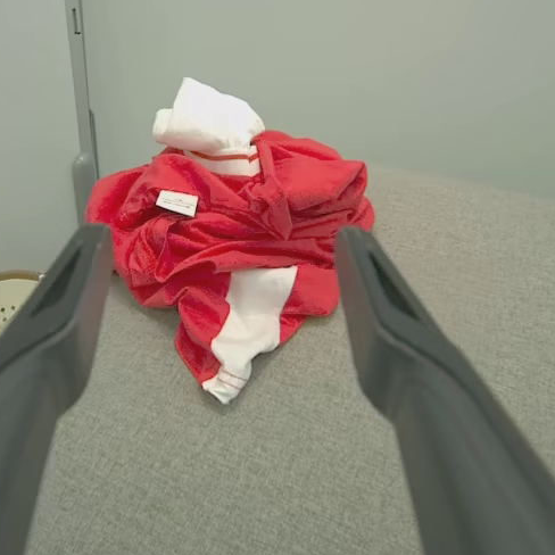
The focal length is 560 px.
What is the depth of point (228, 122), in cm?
38.4
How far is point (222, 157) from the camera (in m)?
0.38
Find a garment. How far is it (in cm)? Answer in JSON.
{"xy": [233, 264], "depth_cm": 31.7}
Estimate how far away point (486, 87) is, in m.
0.75
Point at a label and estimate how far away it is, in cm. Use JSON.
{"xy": [179, 201], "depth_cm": 36.3}
